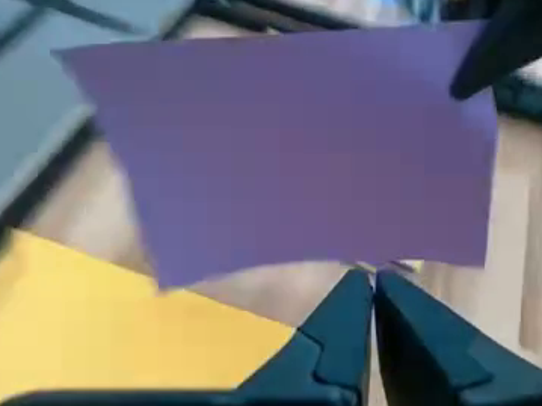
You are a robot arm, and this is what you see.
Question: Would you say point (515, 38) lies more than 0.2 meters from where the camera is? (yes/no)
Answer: yes

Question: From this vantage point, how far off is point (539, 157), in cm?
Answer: around 60.7 centimeters

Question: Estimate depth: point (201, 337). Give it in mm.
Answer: around 449 millimeters

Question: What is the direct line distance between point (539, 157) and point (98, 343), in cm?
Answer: around 56.0 centimeters

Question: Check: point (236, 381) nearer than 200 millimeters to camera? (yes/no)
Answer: no

